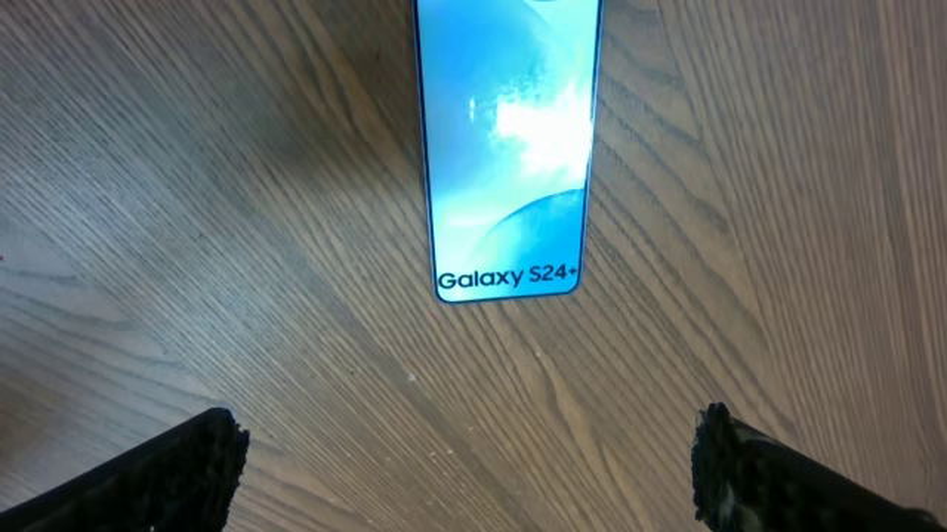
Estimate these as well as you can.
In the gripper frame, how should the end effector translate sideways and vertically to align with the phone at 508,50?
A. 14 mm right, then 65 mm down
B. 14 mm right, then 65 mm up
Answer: B
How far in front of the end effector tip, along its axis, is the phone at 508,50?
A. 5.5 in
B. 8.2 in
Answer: A
